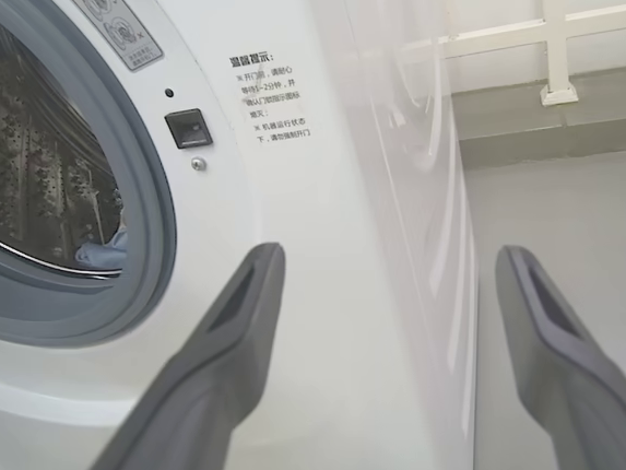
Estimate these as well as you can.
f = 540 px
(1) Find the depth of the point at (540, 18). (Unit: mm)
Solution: About 927 mm.
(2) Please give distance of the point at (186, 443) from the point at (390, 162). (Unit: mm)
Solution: About 265 mm apart.
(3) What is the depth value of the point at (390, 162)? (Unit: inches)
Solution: Somewhere near 12.5 in.
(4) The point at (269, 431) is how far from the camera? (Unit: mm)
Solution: I'd say 425 mm.
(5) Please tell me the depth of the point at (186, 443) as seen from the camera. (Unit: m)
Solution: The point at (186, 443) sits about 0.069 m away.
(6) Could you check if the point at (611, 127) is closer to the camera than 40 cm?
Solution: No.
